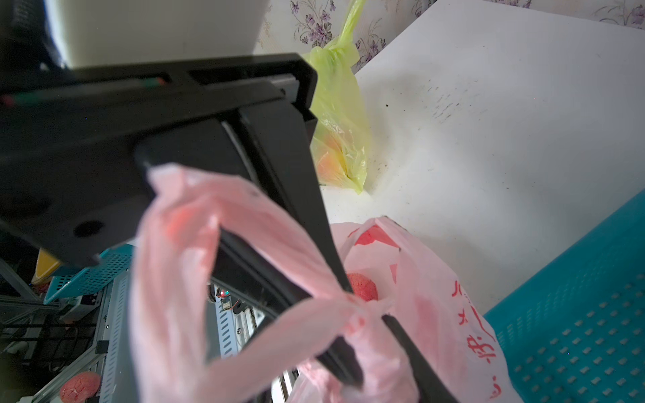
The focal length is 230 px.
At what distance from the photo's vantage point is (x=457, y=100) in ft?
1.404

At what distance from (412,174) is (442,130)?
97mm

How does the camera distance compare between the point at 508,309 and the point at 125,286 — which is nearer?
the point at 508,309

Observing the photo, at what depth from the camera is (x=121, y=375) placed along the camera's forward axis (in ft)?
1.729

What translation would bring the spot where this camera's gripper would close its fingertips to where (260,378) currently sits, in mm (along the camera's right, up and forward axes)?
(-14, 16, -48)

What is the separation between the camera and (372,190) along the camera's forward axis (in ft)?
1.414

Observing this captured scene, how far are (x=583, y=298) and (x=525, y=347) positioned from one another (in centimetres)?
7.9

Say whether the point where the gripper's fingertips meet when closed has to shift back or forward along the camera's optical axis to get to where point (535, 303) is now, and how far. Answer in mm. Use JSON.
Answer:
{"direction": "forward", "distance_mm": 98}

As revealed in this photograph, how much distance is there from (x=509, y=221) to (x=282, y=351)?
370mm

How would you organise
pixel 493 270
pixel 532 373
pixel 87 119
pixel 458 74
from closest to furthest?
pixel 87 119 < pixel 532 373 < pixel 493 270 < pixel 458 74

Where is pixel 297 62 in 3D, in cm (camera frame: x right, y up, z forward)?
(-1.1, 5.3, 9.2)

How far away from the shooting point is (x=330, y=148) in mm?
393

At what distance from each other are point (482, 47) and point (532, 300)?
474 mm

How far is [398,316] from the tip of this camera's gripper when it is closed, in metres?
0.032

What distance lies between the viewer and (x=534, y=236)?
290mm

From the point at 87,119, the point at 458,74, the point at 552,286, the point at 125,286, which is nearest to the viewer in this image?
the point at 87,119

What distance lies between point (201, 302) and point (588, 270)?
1.006ft

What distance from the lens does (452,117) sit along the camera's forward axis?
41.7 centimetres

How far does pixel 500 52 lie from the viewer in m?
0.430

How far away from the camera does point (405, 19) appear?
25.48 inches

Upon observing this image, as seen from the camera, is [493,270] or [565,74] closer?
[493,270]

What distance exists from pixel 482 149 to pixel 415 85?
210 mm

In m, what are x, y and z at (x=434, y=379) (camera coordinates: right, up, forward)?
(0.031, -0.047, 0.063)

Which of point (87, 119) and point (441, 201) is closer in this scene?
point (87, 119)

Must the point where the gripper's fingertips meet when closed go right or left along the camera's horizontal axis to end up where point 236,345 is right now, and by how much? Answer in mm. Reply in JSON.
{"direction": "left", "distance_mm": 164}

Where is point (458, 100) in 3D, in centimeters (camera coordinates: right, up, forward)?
(25.2, 17.6, 42.7)

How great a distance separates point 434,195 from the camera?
1.219 ft
